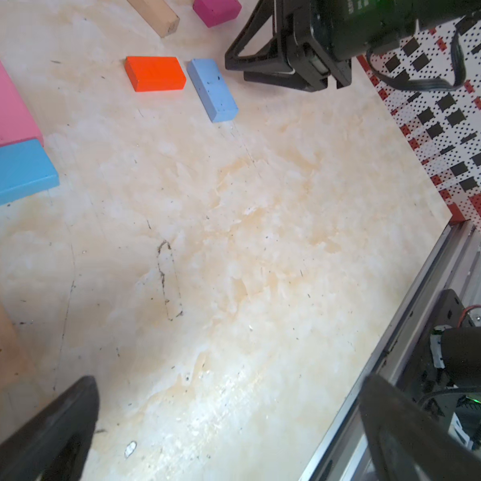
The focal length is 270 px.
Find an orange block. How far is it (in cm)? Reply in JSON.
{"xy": [154, 72], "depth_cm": 24.5}
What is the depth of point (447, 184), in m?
0.51
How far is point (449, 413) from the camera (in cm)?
29.5
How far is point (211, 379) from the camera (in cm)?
19.9
